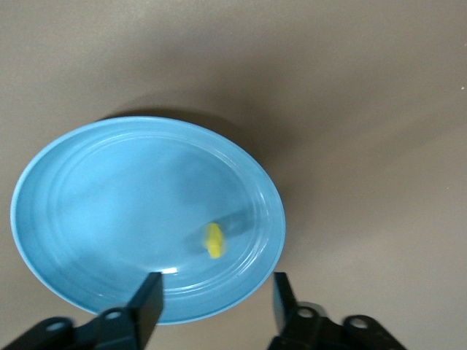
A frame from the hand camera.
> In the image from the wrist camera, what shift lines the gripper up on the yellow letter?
Left 0.7 cm; up 0.3 cm
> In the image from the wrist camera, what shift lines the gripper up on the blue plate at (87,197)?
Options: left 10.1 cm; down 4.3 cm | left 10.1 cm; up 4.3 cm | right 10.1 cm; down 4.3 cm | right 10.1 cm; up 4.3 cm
left 10.1 cm; up 4.3 cm
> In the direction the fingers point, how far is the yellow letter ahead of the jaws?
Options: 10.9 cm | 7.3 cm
7.3 cm
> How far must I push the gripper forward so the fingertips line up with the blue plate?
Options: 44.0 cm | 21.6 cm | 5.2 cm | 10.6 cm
5.2 cm
